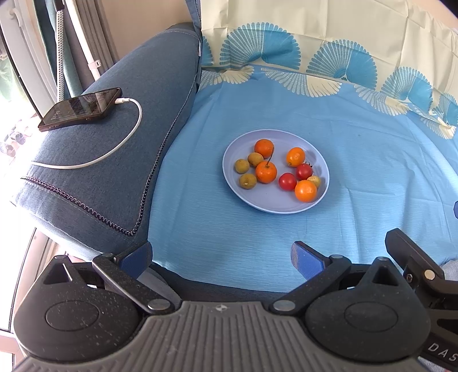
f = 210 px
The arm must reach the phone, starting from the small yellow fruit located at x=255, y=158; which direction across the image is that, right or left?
Left
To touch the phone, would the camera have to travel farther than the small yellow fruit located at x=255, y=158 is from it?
No
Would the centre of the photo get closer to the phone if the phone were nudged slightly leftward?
No
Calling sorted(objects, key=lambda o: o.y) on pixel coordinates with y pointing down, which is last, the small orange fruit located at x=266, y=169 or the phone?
The small orange fruit
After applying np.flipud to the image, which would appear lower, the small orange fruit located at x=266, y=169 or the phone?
The phone
